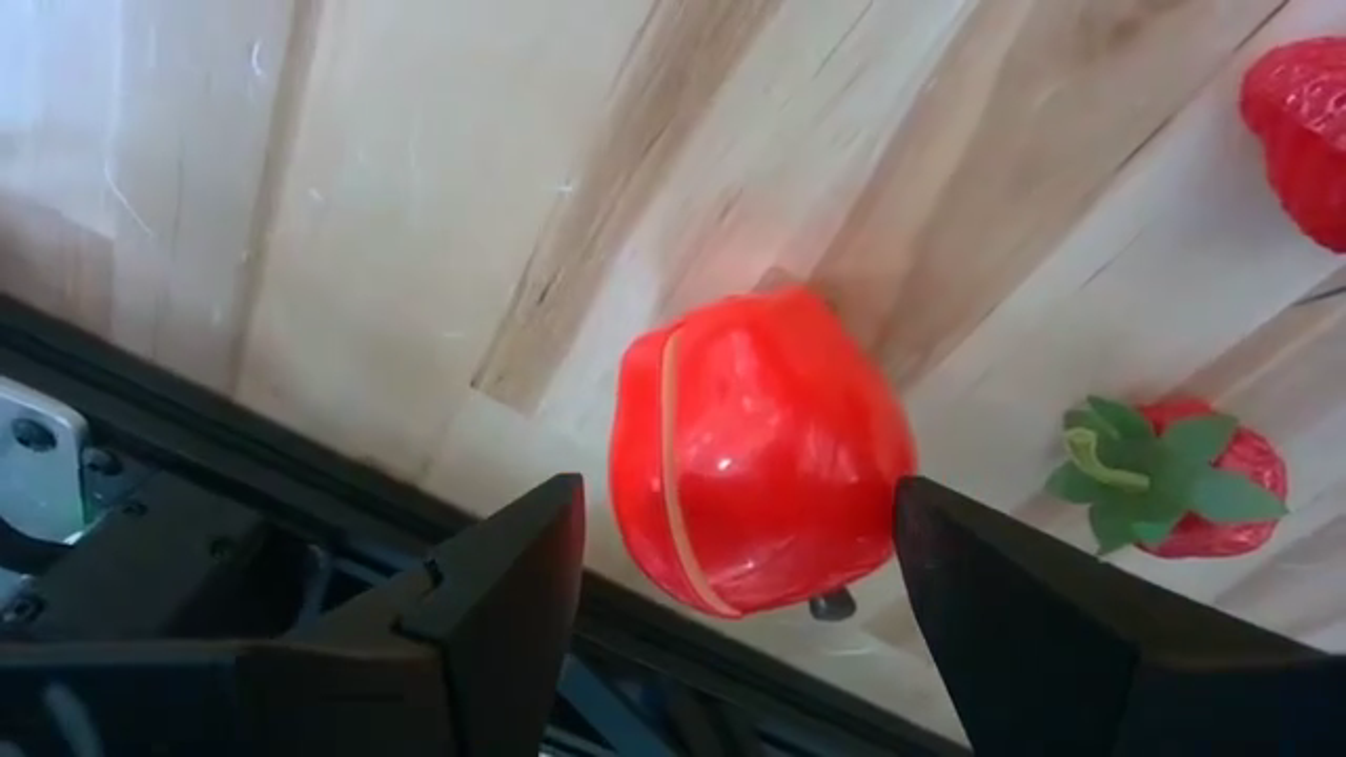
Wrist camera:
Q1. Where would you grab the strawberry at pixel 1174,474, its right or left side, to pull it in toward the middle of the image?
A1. left

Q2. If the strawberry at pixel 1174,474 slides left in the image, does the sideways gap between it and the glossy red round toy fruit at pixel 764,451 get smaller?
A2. yes

